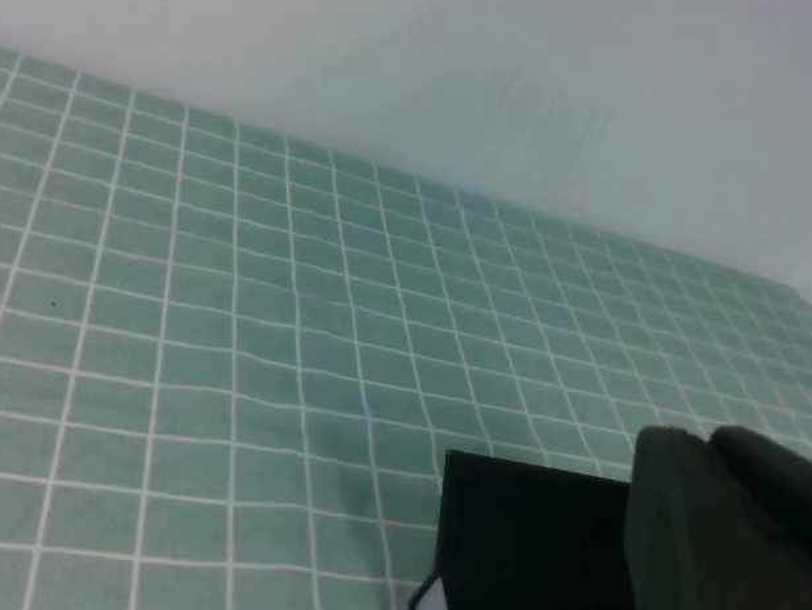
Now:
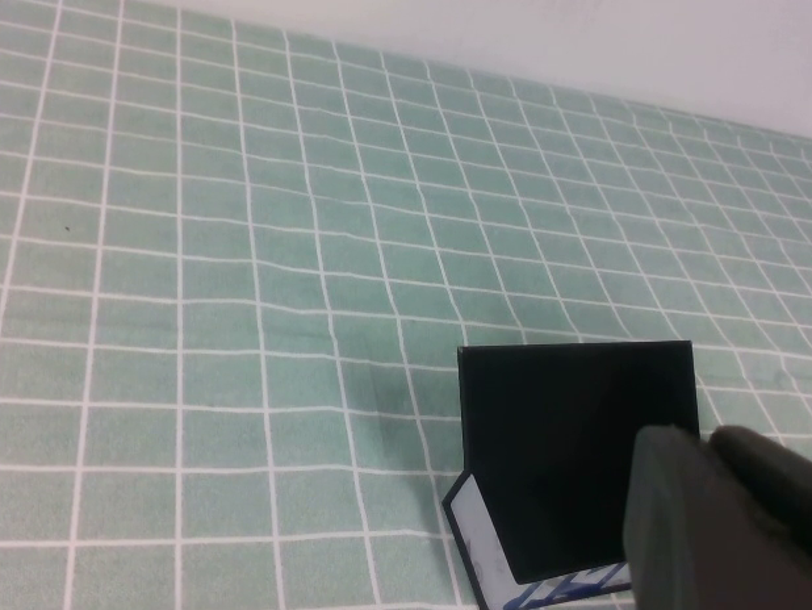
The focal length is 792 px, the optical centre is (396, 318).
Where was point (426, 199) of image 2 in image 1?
[406, 305]
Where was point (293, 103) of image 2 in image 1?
[287, 203]
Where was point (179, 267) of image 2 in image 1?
[159, 351]
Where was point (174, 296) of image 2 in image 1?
[151, 379]
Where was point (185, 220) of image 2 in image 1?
[171, 305]
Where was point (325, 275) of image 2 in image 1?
[302, 371]
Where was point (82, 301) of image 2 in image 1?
[59, 377]
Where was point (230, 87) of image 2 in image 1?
[228, 183]
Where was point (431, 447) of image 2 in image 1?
[392, 554]
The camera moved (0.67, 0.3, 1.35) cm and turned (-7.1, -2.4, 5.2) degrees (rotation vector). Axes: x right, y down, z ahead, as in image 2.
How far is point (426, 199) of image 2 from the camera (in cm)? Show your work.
In image 1: (406, 305)
Lens distortion: small
With the camera's turn undone = (406, 305) rotated by (7.1, 2.4, -5.2) degrees = (434, 204)
Parallax in x = 434 - 426 = 8 px, too small to triangulate
Depth by eye ≈ 65.2 cm
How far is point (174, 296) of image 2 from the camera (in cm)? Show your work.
In image 1: (151, 379)
Lens distortion: small
With the camera's turn undone = (151, 379) rotated by (7.1, 2.4, -5.2) degrees = (190, 301)
Parallax in x = 190 - 174 = 16 px
Pixels from centre = 190 - 396 = -206 px
Depth = (focal length * move right - pixels from centre * move ahead) / parallax = (792 * 0.67 - (-206) * 1.35) / 16 = (530.64 - (-278.1)) / 16 = 808.74 / 16 = 50.5 cm
